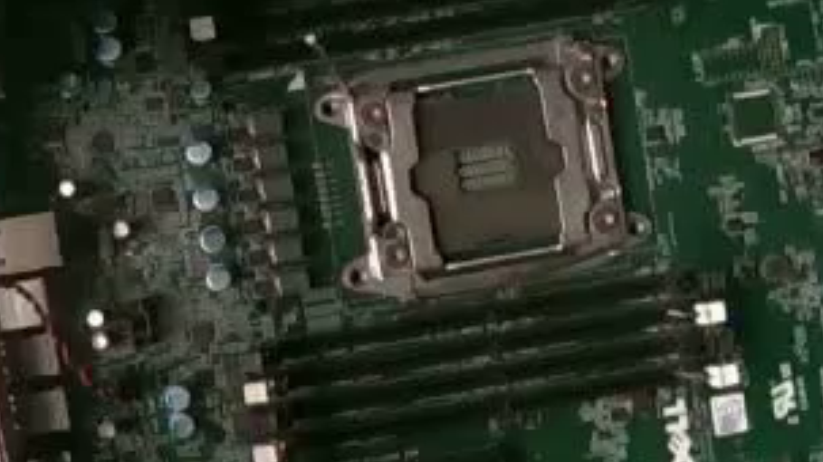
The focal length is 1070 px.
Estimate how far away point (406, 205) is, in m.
0.348
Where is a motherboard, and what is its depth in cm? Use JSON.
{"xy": [457, 240], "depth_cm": 35.1}
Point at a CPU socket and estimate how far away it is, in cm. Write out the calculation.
Position in the image: (487, 156)
Edge pixels: (358, 189), (613, 149)
Span in the image = √((613 - 358)² + (189 - 149)²) = 258 px
Physical span ≈ 8.5 cm
Distance = focal length × physical span / span in the image = 1070 × 8.5 / 258 = 35.3 cm
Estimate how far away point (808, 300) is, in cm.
35.6
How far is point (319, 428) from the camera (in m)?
0.349
